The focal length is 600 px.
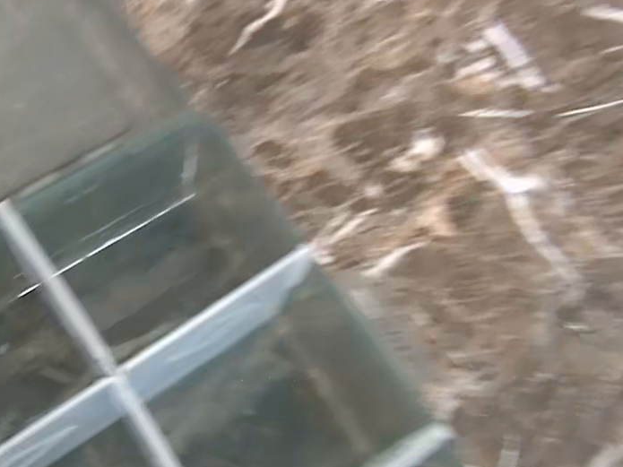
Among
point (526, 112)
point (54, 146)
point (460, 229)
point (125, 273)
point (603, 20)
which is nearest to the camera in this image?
point (125, 273)

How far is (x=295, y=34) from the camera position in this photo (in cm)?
30.9

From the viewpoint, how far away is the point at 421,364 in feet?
0.814

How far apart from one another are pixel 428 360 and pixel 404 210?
0.209 ft

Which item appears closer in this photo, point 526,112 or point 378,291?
point 378,291

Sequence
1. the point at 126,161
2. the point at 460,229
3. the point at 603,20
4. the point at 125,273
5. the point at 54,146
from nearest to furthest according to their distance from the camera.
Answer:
1. the point at 126,161
2. the point at 125,273
3. the point at 54,146
4. the point at 460,229
5. the point at 603,20

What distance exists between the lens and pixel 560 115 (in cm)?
31.9

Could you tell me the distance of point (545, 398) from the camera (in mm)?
253

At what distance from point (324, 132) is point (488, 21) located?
108mm

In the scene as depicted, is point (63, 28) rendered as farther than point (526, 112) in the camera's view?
No

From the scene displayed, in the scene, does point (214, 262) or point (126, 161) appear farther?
point (214, 262)

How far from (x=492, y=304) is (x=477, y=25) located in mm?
140

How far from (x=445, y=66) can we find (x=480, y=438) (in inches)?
6.57

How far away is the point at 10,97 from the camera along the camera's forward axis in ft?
0.854

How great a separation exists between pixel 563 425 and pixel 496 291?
55 millimetres

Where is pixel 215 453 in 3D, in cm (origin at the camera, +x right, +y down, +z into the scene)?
(-3.6, 7.5, 21.2)

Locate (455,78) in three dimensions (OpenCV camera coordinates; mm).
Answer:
(65, -66, 317)

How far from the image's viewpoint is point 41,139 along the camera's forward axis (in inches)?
10.00

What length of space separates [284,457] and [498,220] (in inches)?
5.45

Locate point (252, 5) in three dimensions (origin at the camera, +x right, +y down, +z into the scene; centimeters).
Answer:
(-3.2, -10.2, 31.2)

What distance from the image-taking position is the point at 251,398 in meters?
0.224

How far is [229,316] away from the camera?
0.192 m

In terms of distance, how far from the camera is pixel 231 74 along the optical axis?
0.291 metres
